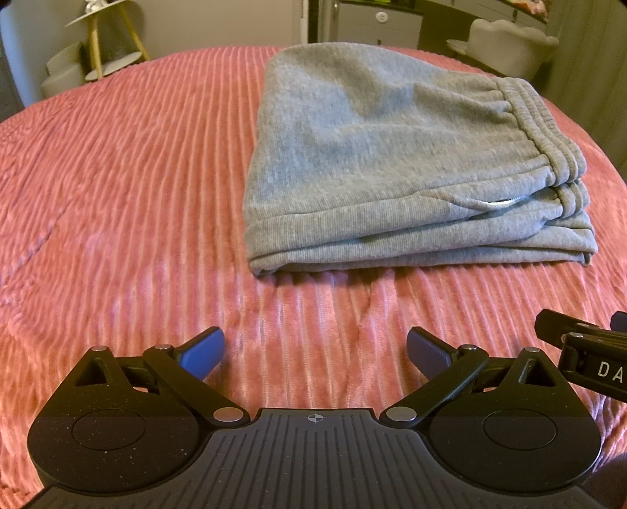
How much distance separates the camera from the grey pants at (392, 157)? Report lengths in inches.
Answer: 7.6
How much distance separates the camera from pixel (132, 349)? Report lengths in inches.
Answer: 5.8
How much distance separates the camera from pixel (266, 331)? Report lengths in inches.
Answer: 6.4
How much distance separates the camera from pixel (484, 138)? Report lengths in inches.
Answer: 7.8
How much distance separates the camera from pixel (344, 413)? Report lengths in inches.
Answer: 2.5
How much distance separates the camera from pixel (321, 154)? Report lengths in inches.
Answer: 7.5
